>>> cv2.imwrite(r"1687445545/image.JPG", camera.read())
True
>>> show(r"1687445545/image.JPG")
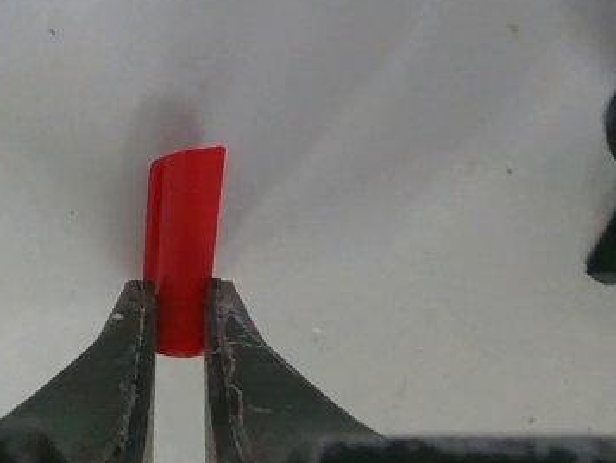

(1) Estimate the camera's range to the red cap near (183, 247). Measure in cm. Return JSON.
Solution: {"result_cm": 14.3}
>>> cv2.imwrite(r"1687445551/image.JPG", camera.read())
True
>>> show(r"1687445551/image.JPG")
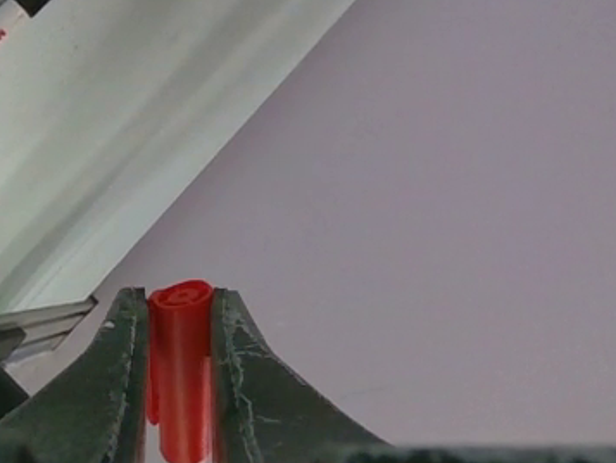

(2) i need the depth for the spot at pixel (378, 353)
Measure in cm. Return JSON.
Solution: {"result_cm": 82.4}
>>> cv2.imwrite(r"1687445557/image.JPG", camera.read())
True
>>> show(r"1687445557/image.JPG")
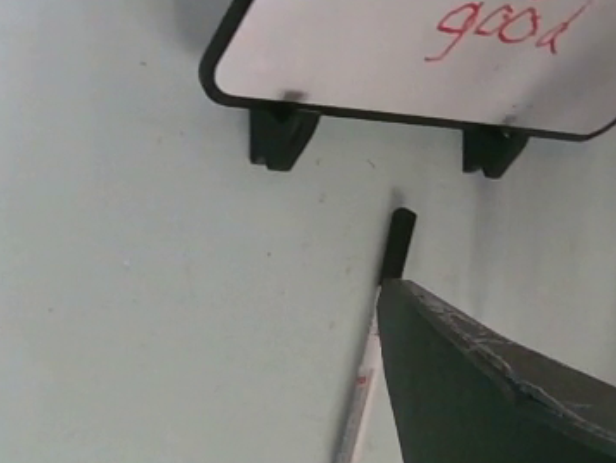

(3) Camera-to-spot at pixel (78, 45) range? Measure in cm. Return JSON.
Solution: {"result_cm": 28.1}
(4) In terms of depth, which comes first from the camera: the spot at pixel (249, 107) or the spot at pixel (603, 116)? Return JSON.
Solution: {"result": "spot at pixel (249, 107)"}
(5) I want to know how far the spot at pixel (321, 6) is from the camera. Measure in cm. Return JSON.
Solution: {"result_cm": 28.5}
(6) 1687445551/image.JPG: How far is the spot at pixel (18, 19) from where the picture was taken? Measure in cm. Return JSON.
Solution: {"result_cm": 24.5}
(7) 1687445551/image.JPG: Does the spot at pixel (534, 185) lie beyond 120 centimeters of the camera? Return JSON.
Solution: {"result": false}
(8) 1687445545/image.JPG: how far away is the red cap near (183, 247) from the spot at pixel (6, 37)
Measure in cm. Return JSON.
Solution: {"result_cm": 5.2}
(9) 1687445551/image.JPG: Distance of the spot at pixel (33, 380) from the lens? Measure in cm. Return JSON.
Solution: {"result_cm": 82.5}
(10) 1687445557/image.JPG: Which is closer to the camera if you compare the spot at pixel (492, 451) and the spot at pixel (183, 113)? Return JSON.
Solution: {"result": "spot at pixel (492, 451)"}
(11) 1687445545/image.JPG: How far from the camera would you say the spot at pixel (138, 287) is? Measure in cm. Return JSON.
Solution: {"result_cm": 13.7}
